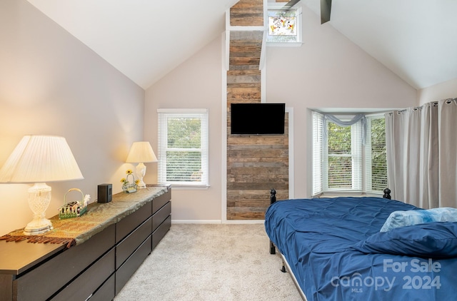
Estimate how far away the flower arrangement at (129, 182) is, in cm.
285.0
